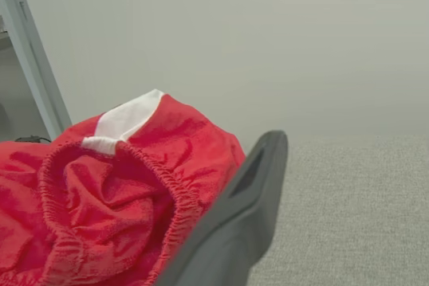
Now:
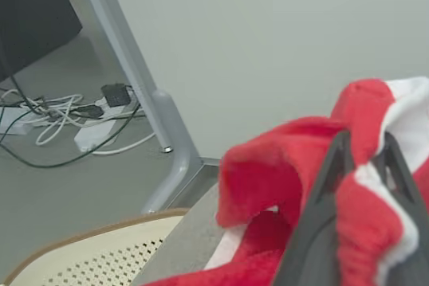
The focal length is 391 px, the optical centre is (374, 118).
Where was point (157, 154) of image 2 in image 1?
hidden
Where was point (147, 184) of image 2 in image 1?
hidden
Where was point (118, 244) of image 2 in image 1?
hidden
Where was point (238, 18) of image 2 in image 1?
[147, 60]
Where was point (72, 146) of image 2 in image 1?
out of view
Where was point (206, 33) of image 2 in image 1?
[119, 73]
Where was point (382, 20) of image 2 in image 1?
[260, 57]
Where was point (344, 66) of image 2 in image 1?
[234, 95]
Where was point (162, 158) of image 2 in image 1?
hidden
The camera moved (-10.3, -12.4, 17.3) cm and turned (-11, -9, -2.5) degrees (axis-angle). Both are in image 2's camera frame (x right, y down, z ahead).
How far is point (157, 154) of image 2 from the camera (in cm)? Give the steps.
Match in image 1: hidden, so can't triangulate
Depth by eye ≈ 99.2 cm
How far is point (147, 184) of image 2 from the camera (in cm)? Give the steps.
Match in image 1: hidden, so can't triangulate
Depth by eye ≈ 91.7 cm
